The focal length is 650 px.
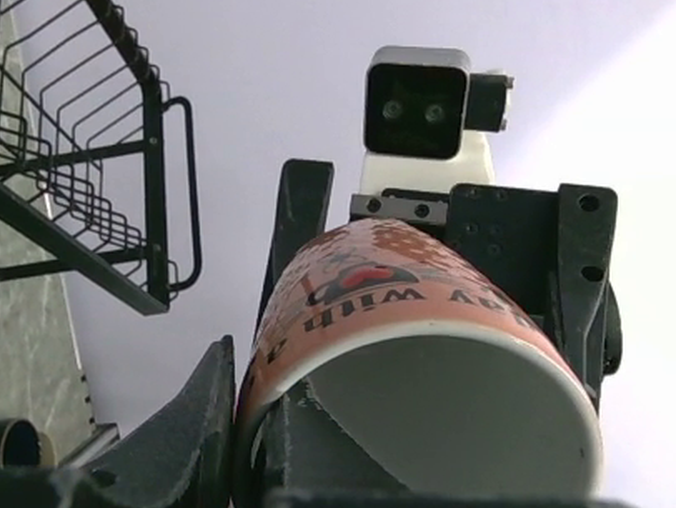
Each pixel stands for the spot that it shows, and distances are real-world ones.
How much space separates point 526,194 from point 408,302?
16.4cm

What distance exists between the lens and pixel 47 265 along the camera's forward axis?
1.627ft

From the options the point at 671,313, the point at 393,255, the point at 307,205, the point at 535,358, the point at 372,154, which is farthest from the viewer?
the point at 671,313

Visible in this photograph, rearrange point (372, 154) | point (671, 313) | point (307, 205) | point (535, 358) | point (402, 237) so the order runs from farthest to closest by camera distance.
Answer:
point (671, 313)
point (372, 154)
point (307, 205)
point (402, 237)
point (535, 358)

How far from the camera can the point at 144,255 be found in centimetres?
47.5

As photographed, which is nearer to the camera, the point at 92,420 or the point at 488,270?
the point at 488,270

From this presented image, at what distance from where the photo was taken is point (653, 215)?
84.9 cm

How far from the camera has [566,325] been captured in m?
0.196

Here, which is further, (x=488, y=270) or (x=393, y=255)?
(x=488, y=270)

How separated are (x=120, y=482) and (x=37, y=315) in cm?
74.6

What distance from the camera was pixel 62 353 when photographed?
30.78 inches

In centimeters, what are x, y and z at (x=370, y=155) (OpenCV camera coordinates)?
(1.4, -4.3, 29.5)

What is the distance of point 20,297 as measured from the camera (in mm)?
708

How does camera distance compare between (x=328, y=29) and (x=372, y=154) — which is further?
(x=328, y=29)

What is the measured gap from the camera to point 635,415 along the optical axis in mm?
897

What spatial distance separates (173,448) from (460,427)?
0.282 ft

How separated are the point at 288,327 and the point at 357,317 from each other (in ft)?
0.052

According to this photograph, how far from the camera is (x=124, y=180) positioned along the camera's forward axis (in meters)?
0.848

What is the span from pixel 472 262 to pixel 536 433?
0.123 m

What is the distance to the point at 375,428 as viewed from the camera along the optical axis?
0.159 metres

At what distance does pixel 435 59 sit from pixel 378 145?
0.137ft

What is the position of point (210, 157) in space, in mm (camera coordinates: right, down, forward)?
(-165, -124, 836)

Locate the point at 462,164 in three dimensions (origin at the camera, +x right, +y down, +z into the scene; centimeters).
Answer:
(5.3, -3.8, 28.7)
